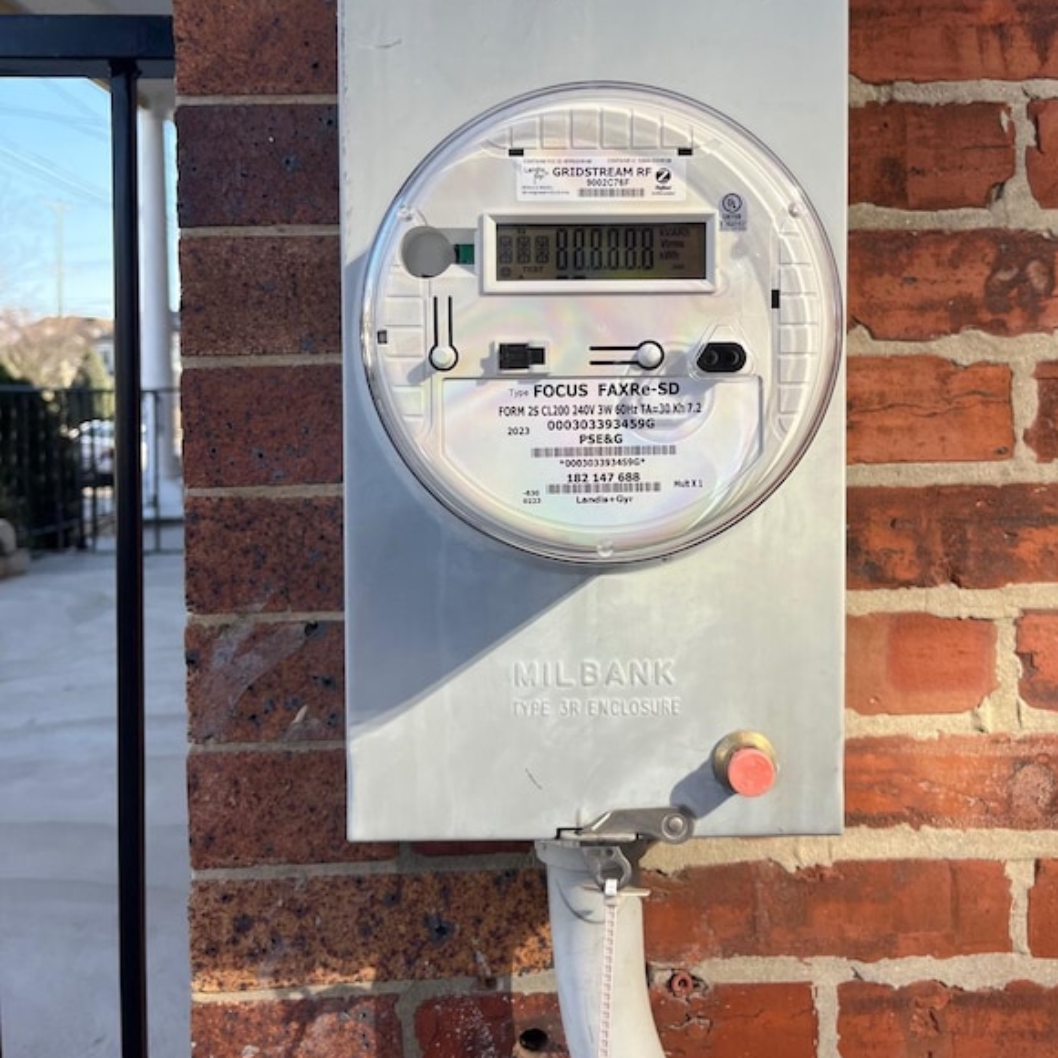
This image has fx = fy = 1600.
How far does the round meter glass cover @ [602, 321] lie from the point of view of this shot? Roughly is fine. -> 23 in
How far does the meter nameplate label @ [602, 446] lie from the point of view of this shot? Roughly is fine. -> 23 in
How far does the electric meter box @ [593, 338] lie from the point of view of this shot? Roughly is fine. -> 23 in
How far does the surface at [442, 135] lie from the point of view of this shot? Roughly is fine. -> 24 in
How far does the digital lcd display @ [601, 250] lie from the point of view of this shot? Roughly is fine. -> 23 in
